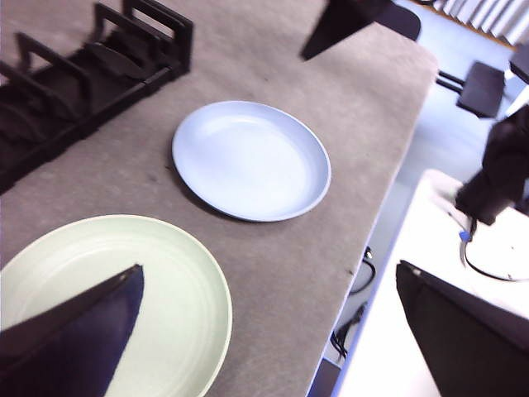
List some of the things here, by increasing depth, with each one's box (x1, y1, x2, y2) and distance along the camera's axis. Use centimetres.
- light green plate: [0, 215, 232, 397]; 33.0 cm
- black dish rack: [0, 0, 193, 194]; 38.2 cm
- light blue plate: [173, 101, 331, 222]; 49.1 cm

